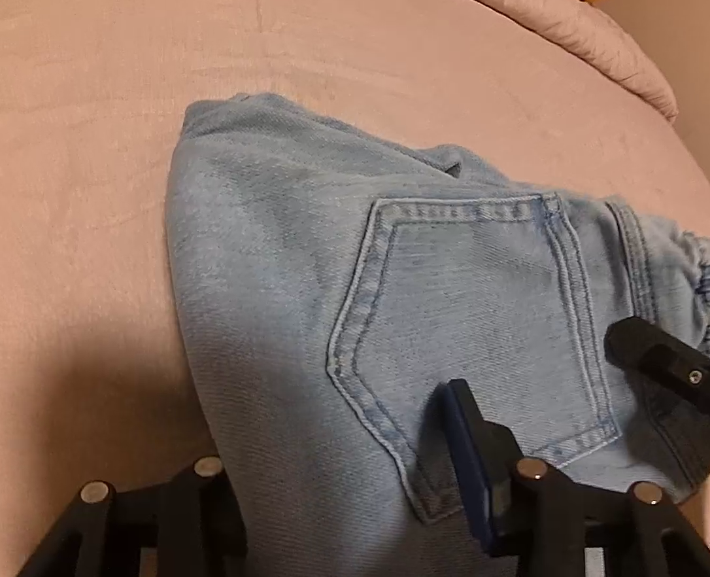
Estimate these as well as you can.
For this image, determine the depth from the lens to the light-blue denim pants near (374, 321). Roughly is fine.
124 millimeters
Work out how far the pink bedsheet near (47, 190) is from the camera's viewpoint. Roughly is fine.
113 millimeters
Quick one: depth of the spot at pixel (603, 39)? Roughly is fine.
460 millimeters
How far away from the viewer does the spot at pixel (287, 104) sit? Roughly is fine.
170 millimeters
